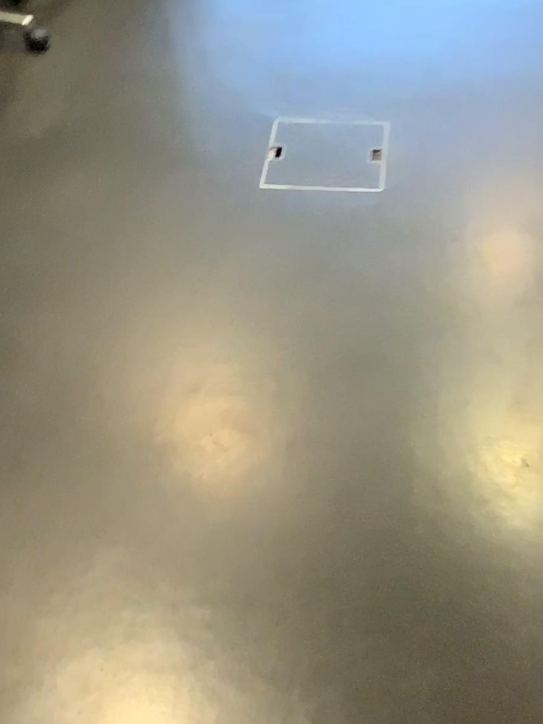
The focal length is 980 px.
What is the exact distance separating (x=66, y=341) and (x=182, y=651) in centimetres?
69

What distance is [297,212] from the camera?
213 cm

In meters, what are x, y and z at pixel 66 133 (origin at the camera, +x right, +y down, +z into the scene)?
(-0.51, -0.56, 2.40)

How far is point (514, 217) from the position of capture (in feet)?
6.81

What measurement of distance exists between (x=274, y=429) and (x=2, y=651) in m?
0.55

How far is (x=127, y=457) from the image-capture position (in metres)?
1.70

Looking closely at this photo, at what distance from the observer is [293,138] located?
7.64 feet

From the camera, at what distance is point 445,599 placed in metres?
1.48

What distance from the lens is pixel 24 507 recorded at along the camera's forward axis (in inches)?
64.6

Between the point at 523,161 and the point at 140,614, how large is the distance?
1.34 metres

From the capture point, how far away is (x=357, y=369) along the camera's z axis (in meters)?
1.80

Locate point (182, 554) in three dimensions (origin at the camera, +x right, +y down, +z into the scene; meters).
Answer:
(-0.14, 0.29, 1.56)

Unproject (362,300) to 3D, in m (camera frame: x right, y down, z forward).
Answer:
(0.18, -0.12, 1.93)

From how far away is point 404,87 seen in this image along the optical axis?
247 cm

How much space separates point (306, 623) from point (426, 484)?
0.31 m

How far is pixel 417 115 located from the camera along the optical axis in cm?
238

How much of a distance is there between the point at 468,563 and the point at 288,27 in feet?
5.75
